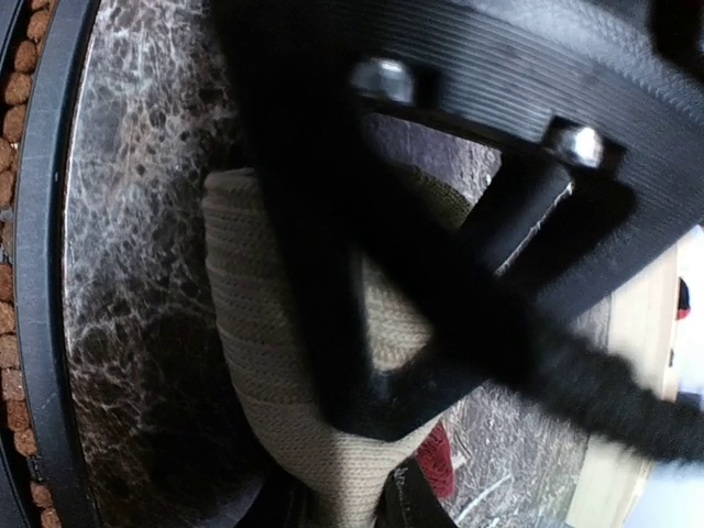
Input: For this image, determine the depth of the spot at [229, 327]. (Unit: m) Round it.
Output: 0.07
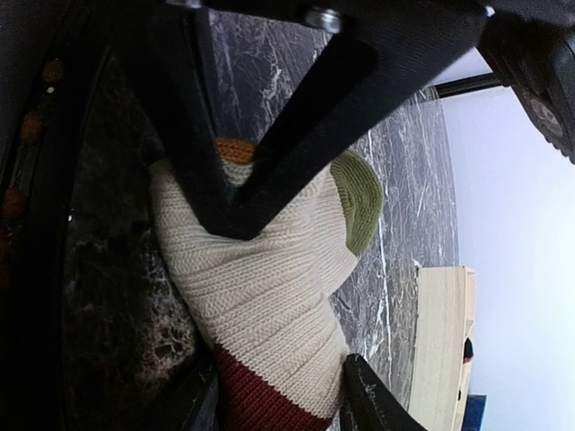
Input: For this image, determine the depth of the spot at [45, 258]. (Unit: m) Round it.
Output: 0.06
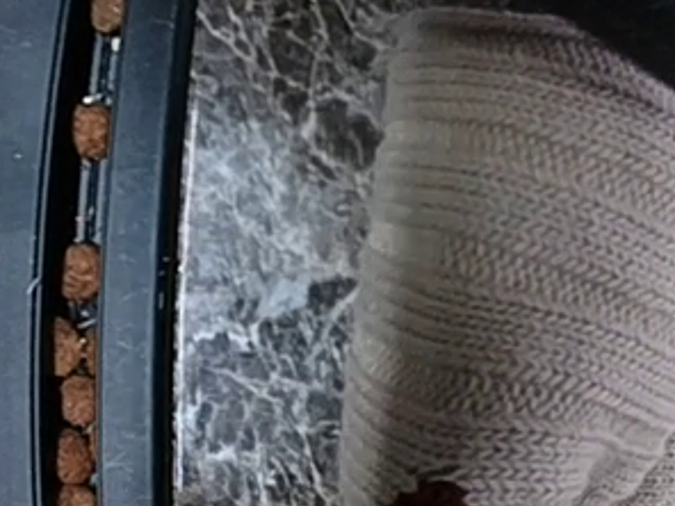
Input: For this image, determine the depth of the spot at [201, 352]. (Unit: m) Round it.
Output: 0.11
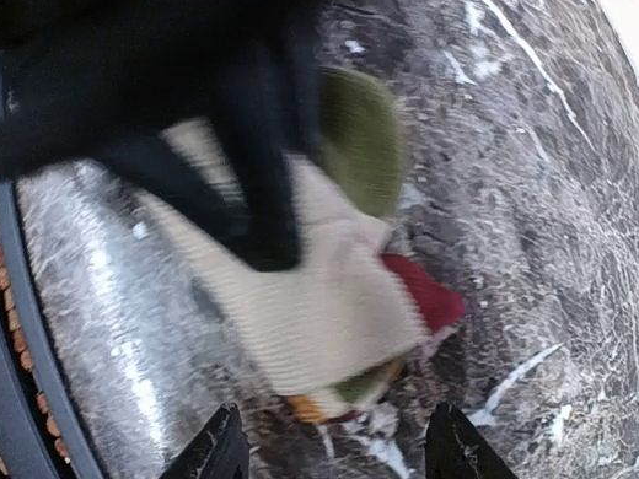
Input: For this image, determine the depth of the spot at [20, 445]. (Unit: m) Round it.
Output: 0.11
